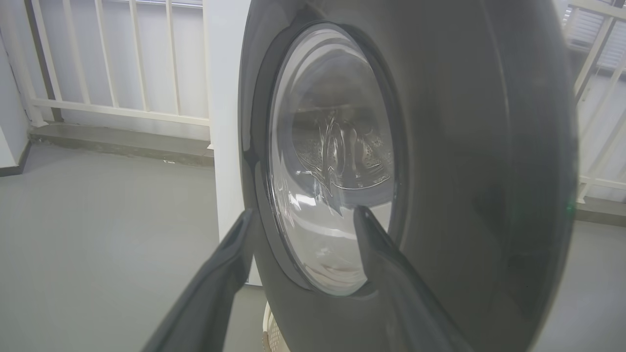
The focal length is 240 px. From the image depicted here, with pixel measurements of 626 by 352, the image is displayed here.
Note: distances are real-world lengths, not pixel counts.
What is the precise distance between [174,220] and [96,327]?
0.399m

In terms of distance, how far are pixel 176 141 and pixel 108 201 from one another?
52.7 cm

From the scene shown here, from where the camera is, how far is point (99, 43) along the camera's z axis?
44.33 inches

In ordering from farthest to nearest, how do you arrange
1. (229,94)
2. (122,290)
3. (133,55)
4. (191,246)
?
(133,55) > (191,246) > (122,290) > (229,94)

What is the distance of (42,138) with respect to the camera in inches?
49.57

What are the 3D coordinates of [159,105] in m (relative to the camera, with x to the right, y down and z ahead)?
(-0.801, -0.350, 1.273)

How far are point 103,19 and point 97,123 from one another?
0.595m

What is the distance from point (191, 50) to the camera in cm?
115.3

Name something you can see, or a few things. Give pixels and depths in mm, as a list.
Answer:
- white railing (109,64): 1169 mm

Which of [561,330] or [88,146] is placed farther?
[88,146]

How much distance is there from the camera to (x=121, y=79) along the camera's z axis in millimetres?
1210

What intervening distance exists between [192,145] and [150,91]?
344 mm

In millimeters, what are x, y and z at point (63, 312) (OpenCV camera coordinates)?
(-584, 334, 537)

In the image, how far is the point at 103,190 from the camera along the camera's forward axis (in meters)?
1.001

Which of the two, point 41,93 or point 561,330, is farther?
point 41,93

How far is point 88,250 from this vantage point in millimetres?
715

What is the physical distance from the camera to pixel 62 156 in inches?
48.49

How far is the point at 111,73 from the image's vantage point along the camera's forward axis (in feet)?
3.910
